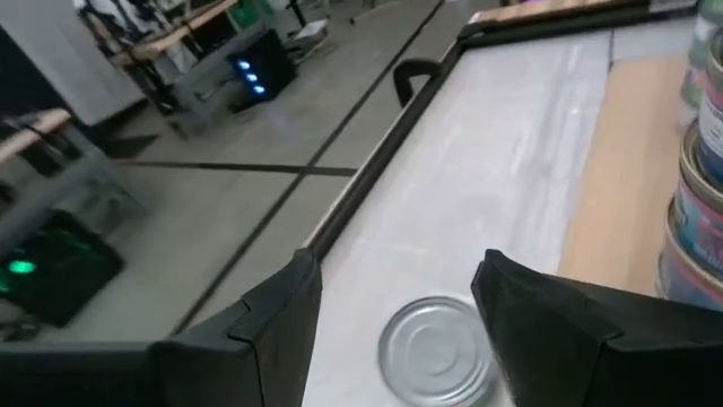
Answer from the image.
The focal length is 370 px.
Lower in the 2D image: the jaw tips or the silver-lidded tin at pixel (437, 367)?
the silver-lidded tin at pixel (437, 367)
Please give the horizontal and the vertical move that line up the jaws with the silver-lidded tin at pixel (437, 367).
44 mm right and 151 mm down
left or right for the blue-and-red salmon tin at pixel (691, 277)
right
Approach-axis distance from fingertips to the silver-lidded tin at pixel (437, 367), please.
approximately 120 mm
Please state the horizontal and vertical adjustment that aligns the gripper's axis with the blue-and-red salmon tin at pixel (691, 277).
146 mm right and 35 mm down
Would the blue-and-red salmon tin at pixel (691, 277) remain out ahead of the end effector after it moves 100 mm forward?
nope
